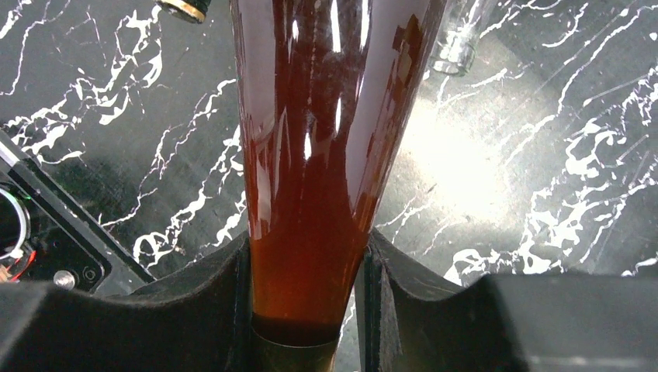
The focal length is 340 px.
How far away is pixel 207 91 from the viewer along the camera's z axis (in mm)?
274

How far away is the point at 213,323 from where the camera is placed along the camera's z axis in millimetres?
78

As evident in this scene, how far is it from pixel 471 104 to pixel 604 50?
0.101m

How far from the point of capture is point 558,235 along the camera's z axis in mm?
262

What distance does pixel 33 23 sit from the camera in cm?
28.0

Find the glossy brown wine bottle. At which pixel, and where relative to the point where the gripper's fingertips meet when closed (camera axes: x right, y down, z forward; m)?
(326, 117), offset (0.007, -0.035, -0.066)

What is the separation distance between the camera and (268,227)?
0.099 m

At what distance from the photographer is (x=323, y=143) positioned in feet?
0.280

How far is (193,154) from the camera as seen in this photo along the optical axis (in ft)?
0.921

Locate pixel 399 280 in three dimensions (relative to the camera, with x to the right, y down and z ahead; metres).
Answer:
(0.016, 0.021, 0.079)

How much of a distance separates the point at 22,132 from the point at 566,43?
45.1 cm

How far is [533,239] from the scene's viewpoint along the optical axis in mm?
264

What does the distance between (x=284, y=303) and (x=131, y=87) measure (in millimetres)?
260

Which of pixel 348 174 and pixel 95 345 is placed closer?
pixel 95 345

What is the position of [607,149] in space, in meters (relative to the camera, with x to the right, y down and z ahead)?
(0.211, -0.030, 0.252)

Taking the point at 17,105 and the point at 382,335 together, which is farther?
the point at 17,105

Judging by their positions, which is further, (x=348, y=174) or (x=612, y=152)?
(x=612, y=152)

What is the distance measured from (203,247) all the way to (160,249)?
4.0 centimetres
